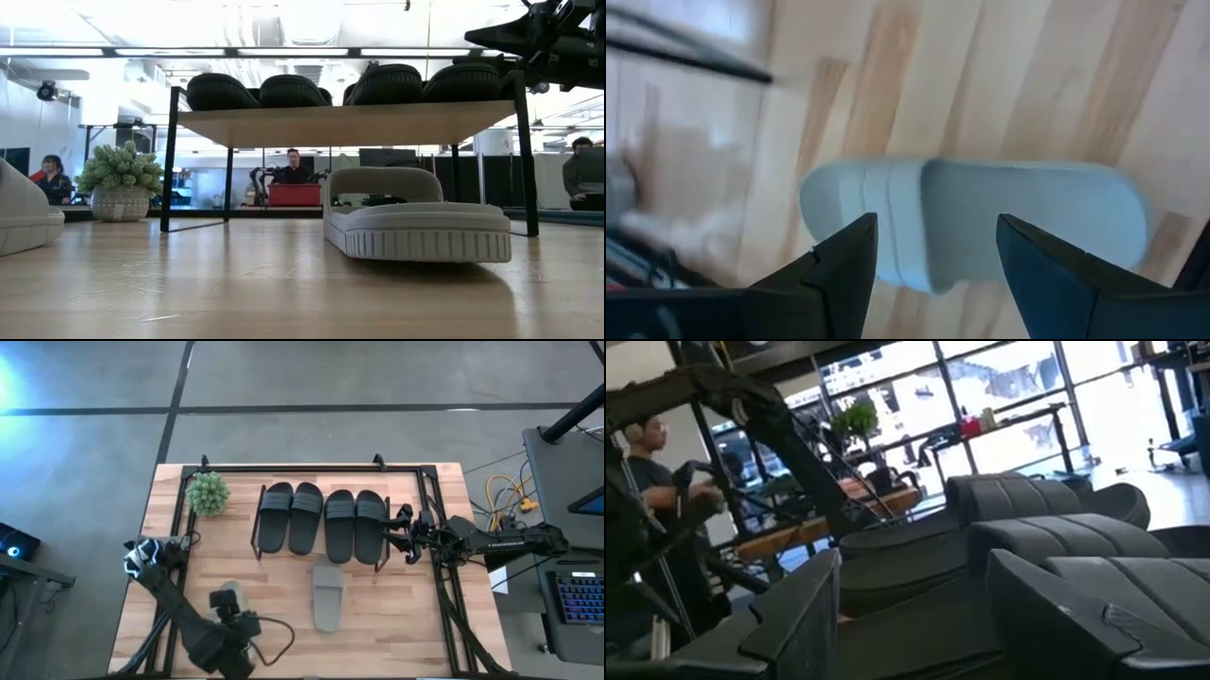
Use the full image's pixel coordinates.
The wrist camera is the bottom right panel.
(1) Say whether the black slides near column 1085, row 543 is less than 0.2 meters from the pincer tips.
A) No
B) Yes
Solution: B
